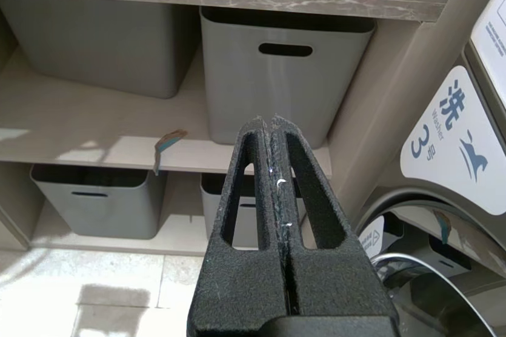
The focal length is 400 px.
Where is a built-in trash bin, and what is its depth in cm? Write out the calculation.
Location: (281, 56)
Edges: (205, 74), (348, 83)
Span in pixels = √((348 − 205)² + (83 − 74)²) = 143 px
Actual span ≈ 23.0 cm
Distance = focal length × actual span ÷ span in pixels = 400 × 23.0 ÷ 143 = 64.3 cm
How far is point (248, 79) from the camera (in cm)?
63.3
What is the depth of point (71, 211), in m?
0.959
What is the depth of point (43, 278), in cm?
104.7
